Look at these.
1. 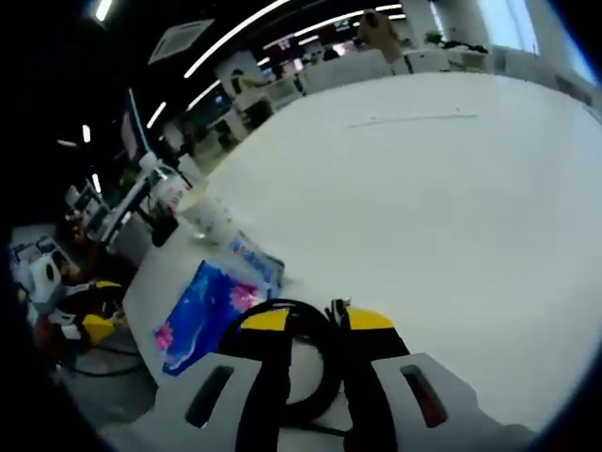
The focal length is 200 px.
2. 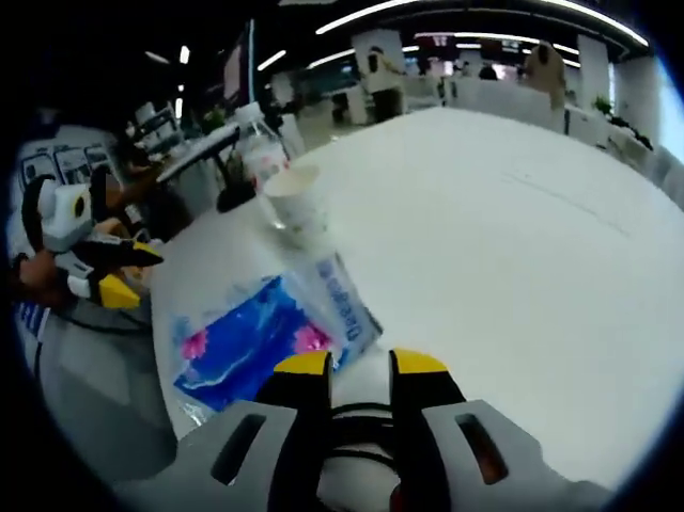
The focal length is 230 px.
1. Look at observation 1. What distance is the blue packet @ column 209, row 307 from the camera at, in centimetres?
15.3 cm.
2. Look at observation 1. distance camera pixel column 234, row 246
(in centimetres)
22.3 cm.
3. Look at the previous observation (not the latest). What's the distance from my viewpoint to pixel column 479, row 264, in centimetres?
11.6 cm.
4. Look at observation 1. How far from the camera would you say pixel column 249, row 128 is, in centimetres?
347.2 cm.
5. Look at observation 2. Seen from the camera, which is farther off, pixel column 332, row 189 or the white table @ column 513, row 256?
Pixel column 332, row 189.
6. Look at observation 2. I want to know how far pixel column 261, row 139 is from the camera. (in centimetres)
22.9 cm.
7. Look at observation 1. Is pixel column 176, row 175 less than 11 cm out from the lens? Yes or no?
No.
